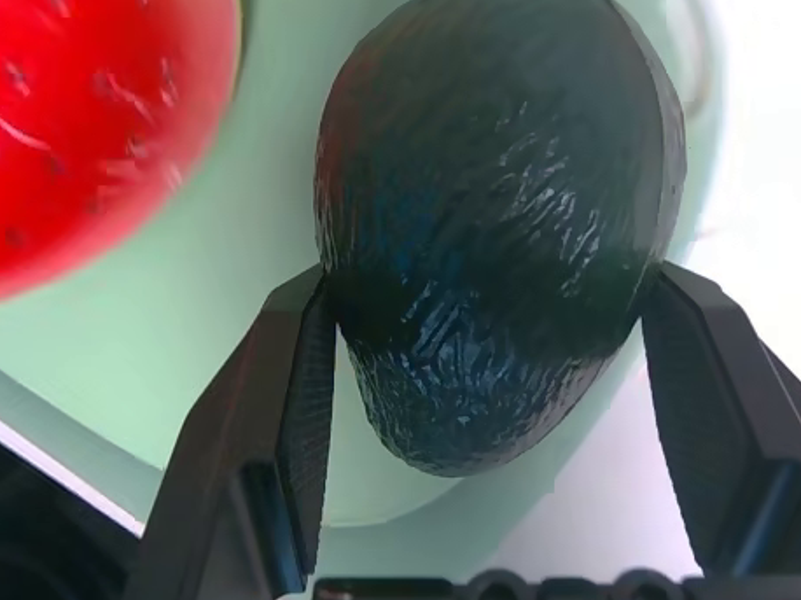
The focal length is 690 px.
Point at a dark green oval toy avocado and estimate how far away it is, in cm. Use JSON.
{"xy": [497, 209], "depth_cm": 9.6}
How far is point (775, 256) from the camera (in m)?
0.166
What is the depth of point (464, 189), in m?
0.096
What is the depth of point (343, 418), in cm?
20.3
